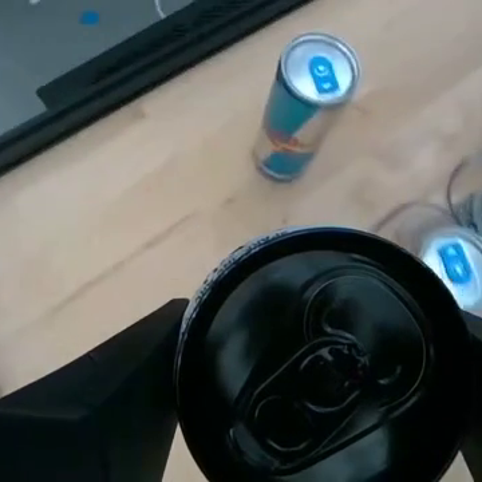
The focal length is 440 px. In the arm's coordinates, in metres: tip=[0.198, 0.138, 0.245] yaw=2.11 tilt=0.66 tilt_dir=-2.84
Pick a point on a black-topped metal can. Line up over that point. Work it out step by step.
Black-topped metal can: at (313, 362)
Going straight down, the gripper lands at: (314, 321)
Error right in the picture ≈ -0.009 m
Error up in the picture ≈ -0.011 m
Picture right, in the arm's axes = (cos(yaw), sin(yaw)) = (cos(2.11), sin(2.11)) = (-0.513, 0.858)
Picture up, in the arm's axes = (-sin(yaw), cos(yaw)) = (-0.858, -0.513)
Move = error right · picture right + error up · picture up = -0.009 · (-0.513, 0.858) + (-0.011) · (-0.858, -0.513) = (0.014, -0.002) m
Goal = tip + move = (0.198, 0.138) + (0.014, -0.002) = (0.212, 0.136) m
Distance to move = √(0.014² + (-0.002)²) = 0.014 m
Lined up to begin with (within 0.02 m)? 0.014 < 0.02, so yes
